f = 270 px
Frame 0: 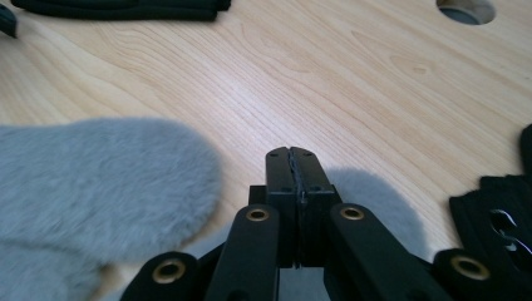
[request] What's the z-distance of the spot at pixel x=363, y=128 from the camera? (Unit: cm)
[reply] 18.0 centimetres
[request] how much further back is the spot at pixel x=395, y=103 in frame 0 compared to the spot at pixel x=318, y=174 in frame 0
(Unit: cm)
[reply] 10.5 centimetres
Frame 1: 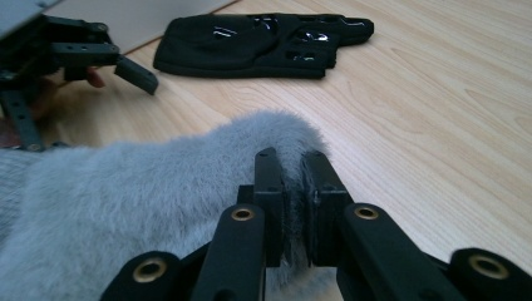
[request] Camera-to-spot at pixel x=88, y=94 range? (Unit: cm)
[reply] 28.6 centimetres
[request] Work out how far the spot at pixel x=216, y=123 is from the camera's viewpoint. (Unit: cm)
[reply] 23.8 centimetres
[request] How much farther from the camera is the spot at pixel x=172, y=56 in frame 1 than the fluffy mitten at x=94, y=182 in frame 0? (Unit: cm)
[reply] 15.0 centimetres
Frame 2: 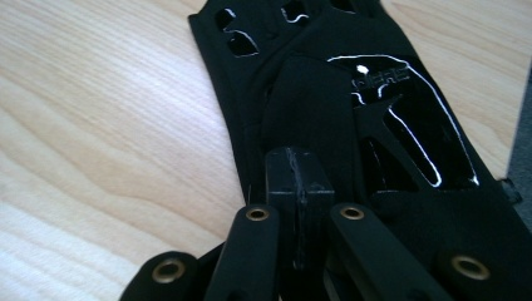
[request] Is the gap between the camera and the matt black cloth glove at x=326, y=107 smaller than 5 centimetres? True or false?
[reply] False
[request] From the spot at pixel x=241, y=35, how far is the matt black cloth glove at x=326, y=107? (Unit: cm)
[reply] 5.6 centimetres
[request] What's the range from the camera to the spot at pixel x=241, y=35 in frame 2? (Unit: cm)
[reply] 13.2 centimetres
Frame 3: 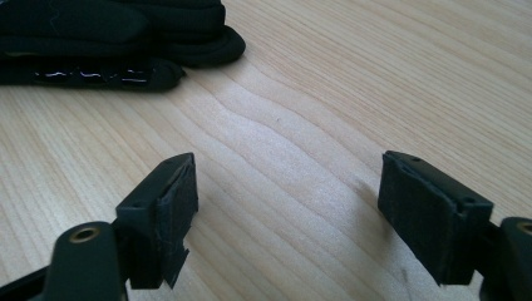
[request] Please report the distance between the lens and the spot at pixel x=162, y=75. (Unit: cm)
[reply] 12.6 centimetres
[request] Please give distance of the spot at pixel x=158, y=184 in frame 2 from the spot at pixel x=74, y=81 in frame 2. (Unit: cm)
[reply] 6.9 centimetres
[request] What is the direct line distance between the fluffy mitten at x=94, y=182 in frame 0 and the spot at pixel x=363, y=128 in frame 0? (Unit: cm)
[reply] 15.7 centimetres
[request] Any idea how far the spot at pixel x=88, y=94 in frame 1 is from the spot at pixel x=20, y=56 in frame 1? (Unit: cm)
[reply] 9.7 centimetres
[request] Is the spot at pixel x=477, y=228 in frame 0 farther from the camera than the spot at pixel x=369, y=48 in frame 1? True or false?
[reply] False
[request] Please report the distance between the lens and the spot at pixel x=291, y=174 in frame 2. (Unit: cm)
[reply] 8.2 centimetres
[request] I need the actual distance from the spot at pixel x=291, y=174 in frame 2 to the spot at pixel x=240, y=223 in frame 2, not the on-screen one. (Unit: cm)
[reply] 2.4 centimetres
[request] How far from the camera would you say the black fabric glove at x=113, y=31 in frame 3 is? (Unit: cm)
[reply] 12.0 centimetres
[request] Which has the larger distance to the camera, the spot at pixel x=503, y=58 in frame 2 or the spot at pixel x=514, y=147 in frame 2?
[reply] The spot at pixel x=503, y=58 in frame 2
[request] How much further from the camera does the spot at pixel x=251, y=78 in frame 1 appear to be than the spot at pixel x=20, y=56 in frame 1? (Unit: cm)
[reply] 7.4 centimetres
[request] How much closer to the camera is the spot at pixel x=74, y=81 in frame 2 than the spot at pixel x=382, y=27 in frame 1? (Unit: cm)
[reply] 15.2 centimetres
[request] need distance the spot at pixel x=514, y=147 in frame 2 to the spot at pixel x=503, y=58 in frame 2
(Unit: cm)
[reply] 5.5 centimetres
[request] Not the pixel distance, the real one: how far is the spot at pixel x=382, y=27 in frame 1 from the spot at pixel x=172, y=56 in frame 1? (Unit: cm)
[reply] 22.0 centimetres
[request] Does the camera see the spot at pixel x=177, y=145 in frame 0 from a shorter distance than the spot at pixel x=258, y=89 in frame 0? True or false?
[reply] True
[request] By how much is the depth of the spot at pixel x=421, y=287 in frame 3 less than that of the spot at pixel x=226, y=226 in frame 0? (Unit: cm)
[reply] 5.9 centimetres
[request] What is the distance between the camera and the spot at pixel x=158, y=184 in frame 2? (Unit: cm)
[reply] 11.4 centimetres
